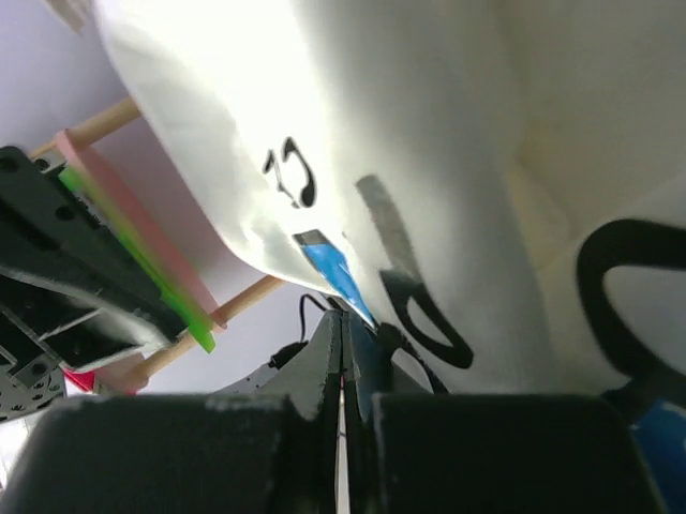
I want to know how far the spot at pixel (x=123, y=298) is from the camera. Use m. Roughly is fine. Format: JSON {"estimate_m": 0.17}
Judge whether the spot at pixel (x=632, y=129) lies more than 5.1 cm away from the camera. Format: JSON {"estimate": true}
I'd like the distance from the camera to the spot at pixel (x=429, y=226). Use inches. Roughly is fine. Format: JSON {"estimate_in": 3}
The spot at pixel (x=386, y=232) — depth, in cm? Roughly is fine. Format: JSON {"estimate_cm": 9}
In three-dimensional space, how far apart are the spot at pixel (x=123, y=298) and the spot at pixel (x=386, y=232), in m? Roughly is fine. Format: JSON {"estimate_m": 0.12}
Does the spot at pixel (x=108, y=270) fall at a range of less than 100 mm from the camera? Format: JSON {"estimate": false}
